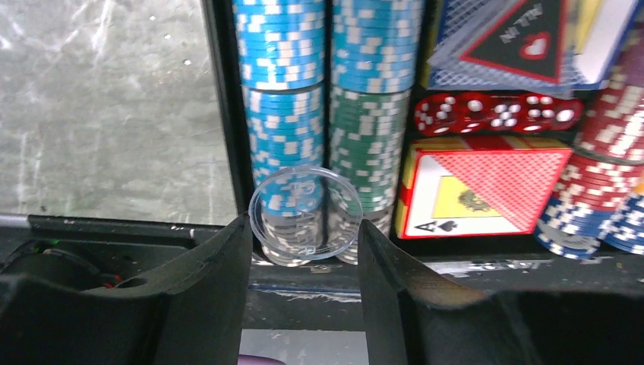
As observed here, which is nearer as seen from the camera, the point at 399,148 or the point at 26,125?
the point at 399,148

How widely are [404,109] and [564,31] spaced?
0.243 feet

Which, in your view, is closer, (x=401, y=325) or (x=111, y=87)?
(x=401, y=325)

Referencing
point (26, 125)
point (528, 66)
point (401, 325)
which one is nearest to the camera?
point (401, 325)

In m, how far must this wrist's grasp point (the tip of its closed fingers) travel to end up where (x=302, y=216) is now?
0.030

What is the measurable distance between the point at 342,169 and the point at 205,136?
9.3cm

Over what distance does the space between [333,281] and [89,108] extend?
0.215 m

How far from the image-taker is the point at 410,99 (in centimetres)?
17.6

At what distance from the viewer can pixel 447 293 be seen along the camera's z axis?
0.212 feet

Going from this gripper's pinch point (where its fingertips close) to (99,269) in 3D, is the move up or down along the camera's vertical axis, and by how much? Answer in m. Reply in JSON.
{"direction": "down", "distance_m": 0.047}

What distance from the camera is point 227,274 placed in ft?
0.313

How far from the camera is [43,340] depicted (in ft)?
0.122

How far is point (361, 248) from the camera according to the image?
0.399 ft

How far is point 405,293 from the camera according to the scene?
0.066m

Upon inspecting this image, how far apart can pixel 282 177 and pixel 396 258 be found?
0.286 ft

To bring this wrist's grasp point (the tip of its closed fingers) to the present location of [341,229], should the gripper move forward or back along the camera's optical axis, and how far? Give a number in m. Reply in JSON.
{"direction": "forward", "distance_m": 0.030}

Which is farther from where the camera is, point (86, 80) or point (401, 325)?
point (86, 80)

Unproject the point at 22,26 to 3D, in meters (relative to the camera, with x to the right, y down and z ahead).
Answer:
(-0.156, -0.082, 0.169)

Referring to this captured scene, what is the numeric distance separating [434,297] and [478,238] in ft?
0.601

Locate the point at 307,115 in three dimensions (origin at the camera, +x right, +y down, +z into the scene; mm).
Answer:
(-7, -33, 155)

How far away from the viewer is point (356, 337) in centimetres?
32.3

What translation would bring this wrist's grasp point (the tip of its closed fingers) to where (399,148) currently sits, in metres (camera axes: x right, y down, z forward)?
(0.048, -0.036, 0.024)

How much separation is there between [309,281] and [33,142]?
0.217 m

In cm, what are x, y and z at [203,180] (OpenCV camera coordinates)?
(-8.0, -0.3, 22.5)

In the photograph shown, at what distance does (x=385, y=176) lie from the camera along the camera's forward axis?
0.174 m

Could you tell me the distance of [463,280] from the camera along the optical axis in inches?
10.91

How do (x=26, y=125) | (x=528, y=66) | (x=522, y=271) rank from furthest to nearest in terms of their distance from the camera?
(x=522, y=271)
(x=26, y=125)
(x=528, y=66)
